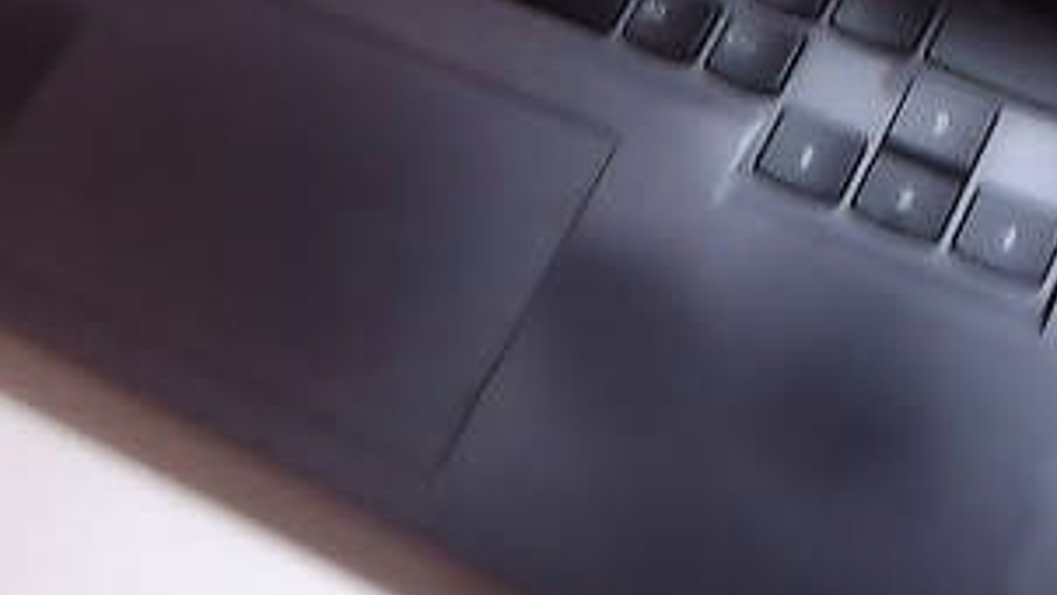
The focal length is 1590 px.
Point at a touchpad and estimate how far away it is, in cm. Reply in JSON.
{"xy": [288, 204], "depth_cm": 31.7}
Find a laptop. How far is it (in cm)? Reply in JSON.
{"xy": [792, 8], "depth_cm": 32.0}
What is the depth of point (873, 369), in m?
0.29
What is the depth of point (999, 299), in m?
0.29
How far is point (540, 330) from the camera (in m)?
0.30
